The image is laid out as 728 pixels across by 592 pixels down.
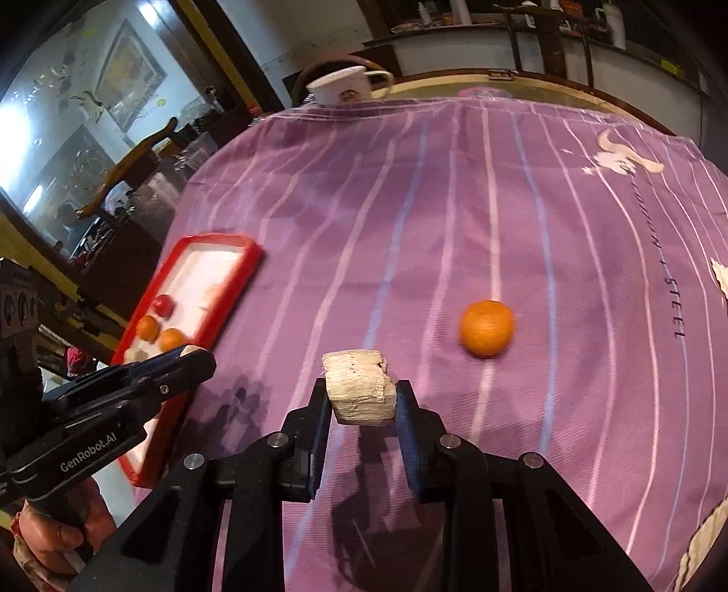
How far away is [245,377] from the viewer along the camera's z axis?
218 mm

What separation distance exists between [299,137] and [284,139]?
0.026 metres

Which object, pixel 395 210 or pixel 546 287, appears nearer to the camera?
pixel 546 287

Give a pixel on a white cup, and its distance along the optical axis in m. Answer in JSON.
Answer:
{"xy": [345, 86], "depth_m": 0.333}

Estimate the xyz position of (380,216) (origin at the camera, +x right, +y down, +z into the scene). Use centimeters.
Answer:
(2.0, -9.1, 25.1)

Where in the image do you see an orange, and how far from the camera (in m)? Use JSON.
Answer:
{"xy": [486, 327], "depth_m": 0.143}

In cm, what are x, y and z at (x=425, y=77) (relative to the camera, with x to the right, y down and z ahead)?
(18.4, -65.1, 54.8)

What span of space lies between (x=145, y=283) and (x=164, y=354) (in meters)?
1.214

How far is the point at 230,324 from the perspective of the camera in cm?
25.5

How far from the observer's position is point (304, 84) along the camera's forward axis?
52.11 inches

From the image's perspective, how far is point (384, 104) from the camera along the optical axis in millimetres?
365

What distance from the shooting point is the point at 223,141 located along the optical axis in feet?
3.770

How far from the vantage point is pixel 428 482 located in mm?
64

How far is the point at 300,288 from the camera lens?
24.3 centimetres

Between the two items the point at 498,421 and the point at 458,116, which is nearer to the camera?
the point at 498,421

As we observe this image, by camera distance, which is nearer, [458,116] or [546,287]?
[546,287]

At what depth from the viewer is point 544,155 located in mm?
225

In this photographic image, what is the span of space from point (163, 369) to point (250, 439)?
9.5cm

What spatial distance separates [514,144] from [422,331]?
265 millimetres
